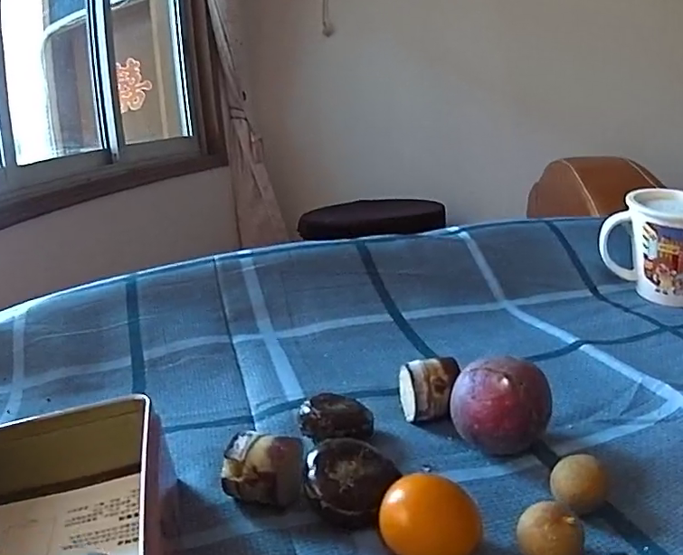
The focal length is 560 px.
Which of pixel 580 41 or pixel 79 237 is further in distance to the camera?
pixel 580 41

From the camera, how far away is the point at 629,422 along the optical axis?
0.273 m

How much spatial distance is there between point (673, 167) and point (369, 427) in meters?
2.553

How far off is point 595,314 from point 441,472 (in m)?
0.273

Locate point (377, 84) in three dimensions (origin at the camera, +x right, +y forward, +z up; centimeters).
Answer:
(16.2, 249.7, 91.8)

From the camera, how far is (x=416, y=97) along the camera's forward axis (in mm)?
2471

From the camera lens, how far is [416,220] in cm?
213.3

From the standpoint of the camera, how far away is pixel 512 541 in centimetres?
19.6

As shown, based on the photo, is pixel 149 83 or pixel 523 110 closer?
pixel 149 83

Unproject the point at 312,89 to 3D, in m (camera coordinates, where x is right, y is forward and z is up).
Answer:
(-0.140, 2.574, 0.921)

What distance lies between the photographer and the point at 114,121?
5.822 feet

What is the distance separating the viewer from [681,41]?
2.059 metres

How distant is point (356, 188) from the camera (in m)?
2.644

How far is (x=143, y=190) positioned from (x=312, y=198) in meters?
1.007

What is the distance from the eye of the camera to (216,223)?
2.366 meters

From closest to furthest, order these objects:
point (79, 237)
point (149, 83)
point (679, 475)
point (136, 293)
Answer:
point (679, 475) → point (136, 293) → point (79, 237) → point (149, 83)

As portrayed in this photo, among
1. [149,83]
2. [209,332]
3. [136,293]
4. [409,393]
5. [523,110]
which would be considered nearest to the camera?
[409,393]

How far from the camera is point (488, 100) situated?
2.390 meters

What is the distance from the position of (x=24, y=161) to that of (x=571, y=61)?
2.191 m

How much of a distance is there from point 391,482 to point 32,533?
18.0cm

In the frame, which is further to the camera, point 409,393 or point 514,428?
point 409,393

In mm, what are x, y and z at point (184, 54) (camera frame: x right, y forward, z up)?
(-667, 2204, 993)

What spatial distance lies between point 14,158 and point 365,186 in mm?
1653
